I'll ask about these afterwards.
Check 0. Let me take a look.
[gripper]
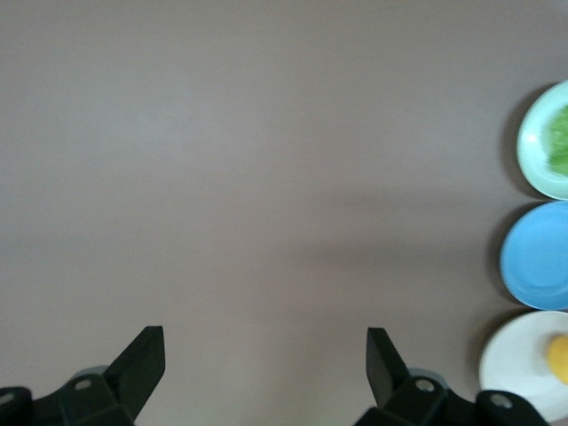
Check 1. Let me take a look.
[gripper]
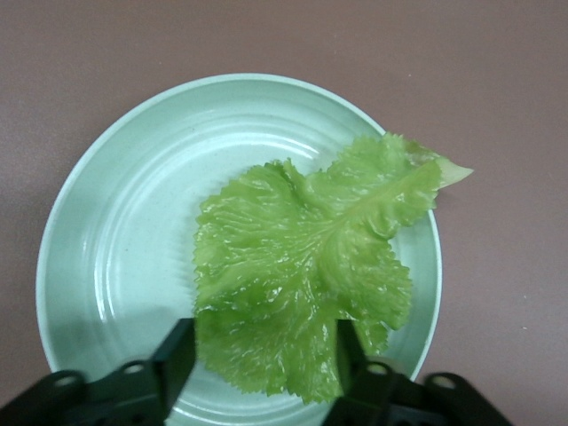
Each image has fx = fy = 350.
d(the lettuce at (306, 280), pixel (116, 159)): 10.7 cm.
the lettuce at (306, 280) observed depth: 18.1 cm.
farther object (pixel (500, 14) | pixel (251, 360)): Pixel (500, 14).
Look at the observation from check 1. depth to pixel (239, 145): 18.0 cm.
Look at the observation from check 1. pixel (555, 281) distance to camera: 25.3 cm.
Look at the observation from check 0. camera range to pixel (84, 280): 60.8 cm.
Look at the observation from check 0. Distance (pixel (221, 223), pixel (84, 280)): 26.7 cm.
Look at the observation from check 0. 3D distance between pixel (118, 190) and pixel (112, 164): 4.6 cm.
